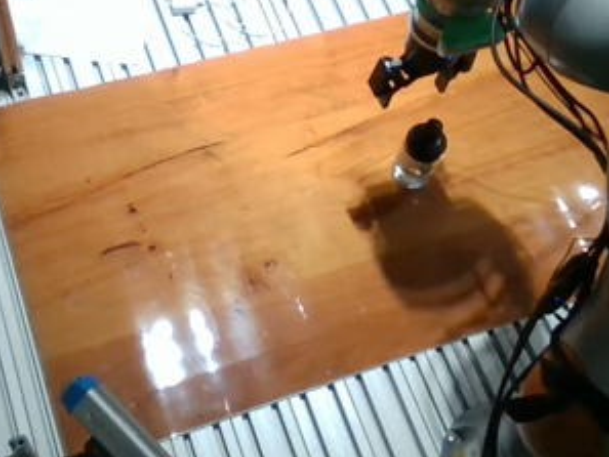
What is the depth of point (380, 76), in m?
1.249
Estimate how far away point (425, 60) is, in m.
1.206
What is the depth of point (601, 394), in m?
0.903
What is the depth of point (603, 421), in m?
0.914
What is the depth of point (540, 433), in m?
0.957
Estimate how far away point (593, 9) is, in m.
0.826
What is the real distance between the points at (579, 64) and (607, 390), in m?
0.314
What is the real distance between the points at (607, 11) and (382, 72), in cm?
45.3
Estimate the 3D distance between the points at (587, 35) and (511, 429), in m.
0.424
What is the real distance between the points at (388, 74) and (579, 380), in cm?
49.0
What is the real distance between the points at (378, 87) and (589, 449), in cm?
54.8
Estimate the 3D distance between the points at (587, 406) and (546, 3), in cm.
39.3
